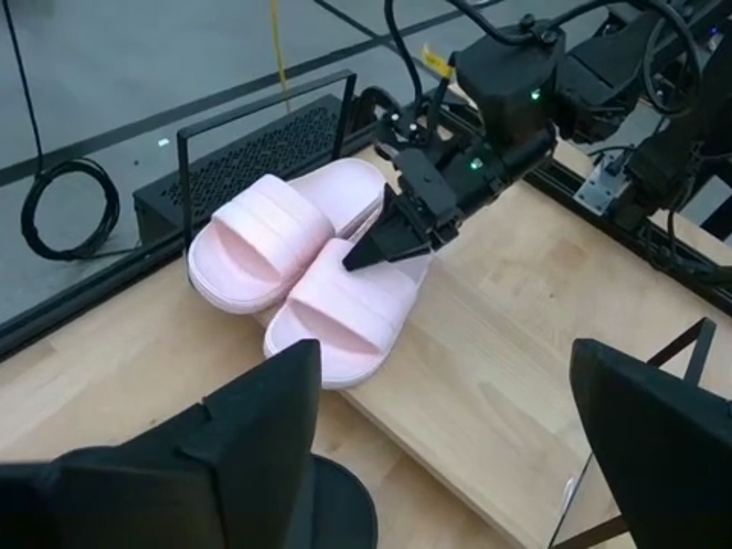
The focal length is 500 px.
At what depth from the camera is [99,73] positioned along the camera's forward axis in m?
2.202

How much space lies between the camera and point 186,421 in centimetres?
7.0

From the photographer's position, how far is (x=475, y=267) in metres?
0.644

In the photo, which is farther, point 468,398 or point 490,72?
point 468,398

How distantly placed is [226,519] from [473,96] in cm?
34.9

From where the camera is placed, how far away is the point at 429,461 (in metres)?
0.405

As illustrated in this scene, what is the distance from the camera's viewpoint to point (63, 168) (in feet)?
4.661

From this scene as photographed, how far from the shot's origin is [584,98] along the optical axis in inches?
14.46

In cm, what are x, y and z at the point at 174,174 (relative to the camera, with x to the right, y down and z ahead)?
(-38.2, -20.1, 102.7)

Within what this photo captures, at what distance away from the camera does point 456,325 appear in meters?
0.503

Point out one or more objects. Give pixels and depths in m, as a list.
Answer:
- shelf board (447, 380): 0.458 m

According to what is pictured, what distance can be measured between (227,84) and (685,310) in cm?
222.4

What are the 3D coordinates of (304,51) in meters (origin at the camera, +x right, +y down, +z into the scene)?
(-0.337, -1.240, 2.780)

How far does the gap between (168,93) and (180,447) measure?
2.450 m

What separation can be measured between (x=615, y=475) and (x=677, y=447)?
0.068 feet

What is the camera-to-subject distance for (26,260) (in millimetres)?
1540

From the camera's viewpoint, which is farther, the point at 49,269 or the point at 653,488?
the point at 49,269
